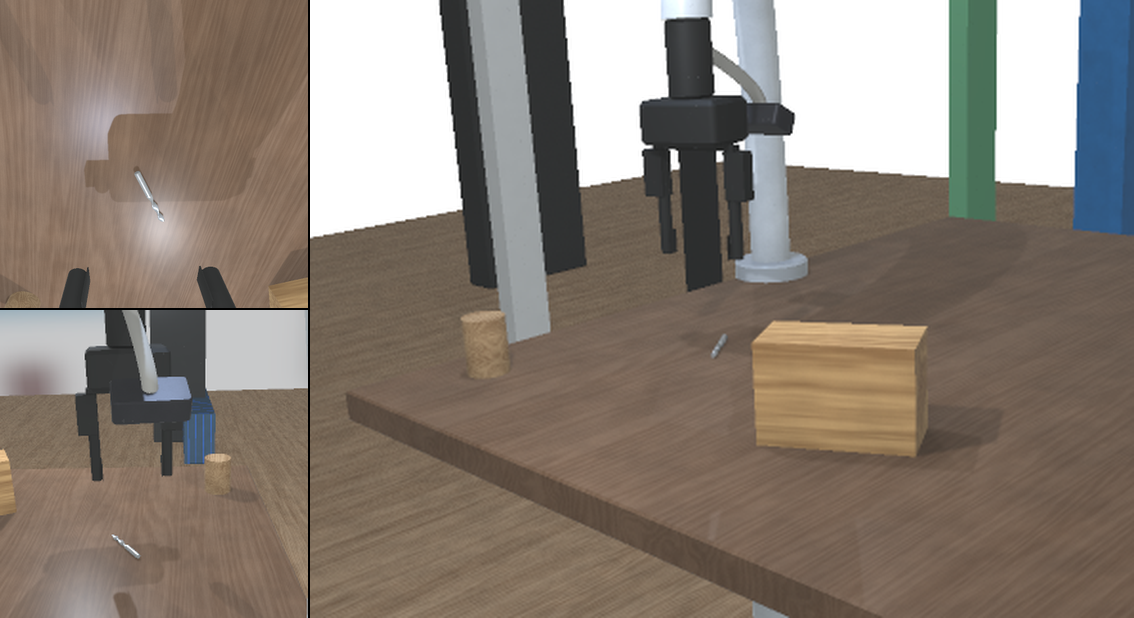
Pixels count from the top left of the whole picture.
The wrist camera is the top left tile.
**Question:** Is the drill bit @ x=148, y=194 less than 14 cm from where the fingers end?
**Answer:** Yes.

